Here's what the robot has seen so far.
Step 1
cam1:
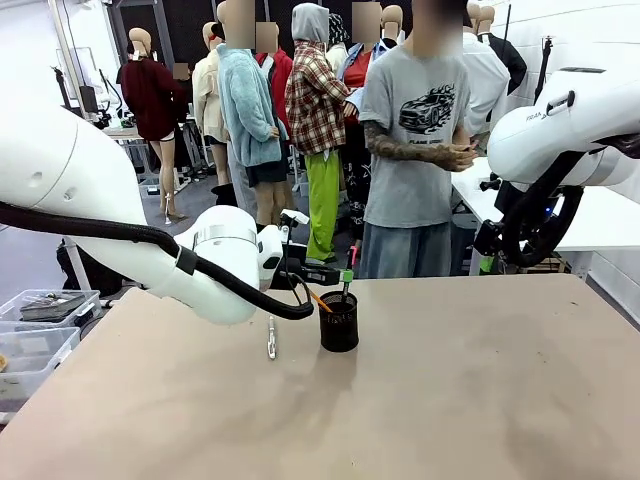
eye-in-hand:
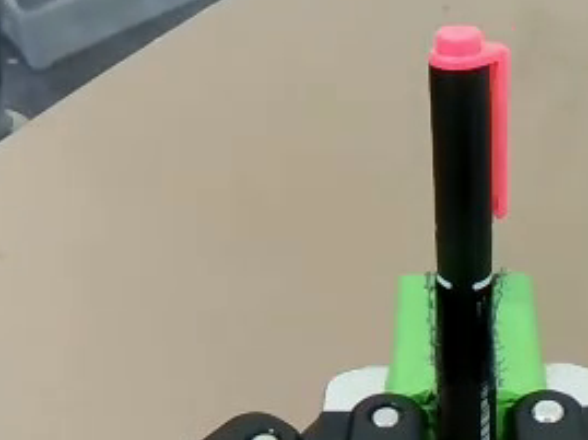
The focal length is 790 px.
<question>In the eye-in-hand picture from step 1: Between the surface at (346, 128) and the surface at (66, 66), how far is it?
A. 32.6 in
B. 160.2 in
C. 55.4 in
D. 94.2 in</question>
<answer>C. 55.4 in</answer>
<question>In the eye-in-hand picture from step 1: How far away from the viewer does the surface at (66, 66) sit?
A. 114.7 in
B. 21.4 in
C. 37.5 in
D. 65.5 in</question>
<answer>D. 65.5 in</answer>
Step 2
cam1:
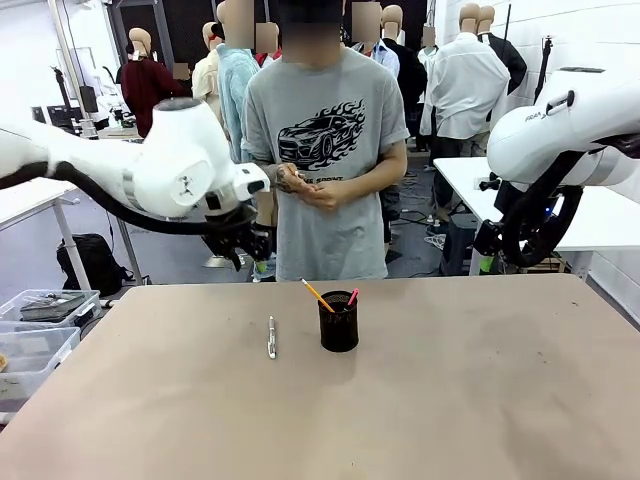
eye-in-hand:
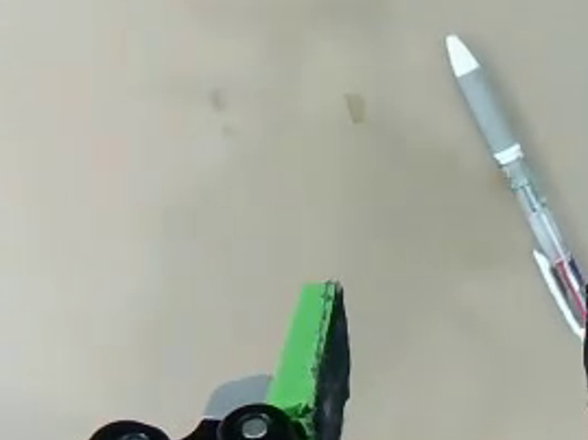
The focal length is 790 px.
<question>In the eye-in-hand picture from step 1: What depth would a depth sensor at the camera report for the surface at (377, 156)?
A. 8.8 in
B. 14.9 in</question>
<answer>B. 14.9 in</answer>
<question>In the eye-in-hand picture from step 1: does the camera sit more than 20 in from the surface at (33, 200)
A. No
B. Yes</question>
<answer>A. No</answer>
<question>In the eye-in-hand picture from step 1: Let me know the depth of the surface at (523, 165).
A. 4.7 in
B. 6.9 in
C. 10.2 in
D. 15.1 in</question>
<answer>D. 15.1 in</answer>
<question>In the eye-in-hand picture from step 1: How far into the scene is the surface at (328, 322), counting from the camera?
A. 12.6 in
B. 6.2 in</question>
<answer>A. 12.6 in</answer>
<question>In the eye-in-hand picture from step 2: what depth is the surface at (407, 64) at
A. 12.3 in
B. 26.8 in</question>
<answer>A. 12.3 in</answer>
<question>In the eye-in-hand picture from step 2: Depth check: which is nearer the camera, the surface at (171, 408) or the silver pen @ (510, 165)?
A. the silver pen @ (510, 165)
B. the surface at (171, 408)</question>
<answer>A. the silver pen @ (510, 165)</answer>
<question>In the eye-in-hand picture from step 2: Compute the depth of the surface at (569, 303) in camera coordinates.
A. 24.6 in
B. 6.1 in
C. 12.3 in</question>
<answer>C. 12.3 in</answer>
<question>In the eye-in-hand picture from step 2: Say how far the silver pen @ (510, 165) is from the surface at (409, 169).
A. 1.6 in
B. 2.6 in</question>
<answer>A. 1.6 in</answer>
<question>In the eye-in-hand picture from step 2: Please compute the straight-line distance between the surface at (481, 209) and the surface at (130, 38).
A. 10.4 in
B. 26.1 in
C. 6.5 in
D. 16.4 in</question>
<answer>C. 6.5 in</answer>
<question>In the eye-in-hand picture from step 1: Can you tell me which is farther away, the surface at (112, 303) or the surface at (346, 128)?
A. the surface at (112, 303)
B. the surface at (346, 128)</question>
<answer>B. the surface at (346, 128)</answer>
